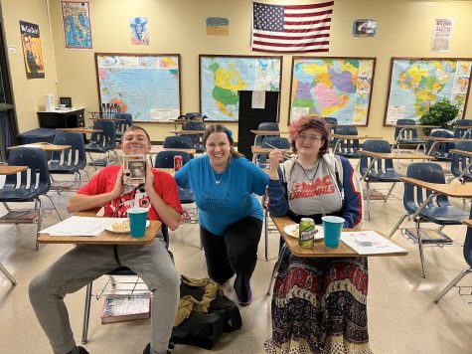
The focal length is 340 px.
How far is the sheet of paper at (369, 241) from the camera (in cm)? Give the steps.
Endpoints: (341, 232), (406, 252)
Real size ≈ 30.1 cm
Apparent size = √((406 - 341)² + (252 - 232)²) = 68 px
Distance = focal length · real size / apparent size = 340 · 30.1 / 68 = 150.5 cm
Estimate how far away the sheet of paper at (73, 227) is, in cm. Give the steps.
Endpoints: (39, 233), (117, 219)
Real size ≈ 36.9 cm
Apparent size = √((117 - 39)² + (233 - 219)²) = 79 px
Distance = focal length · real size / apparent size = 340 · 36.9 / 79 = 158.8 cm
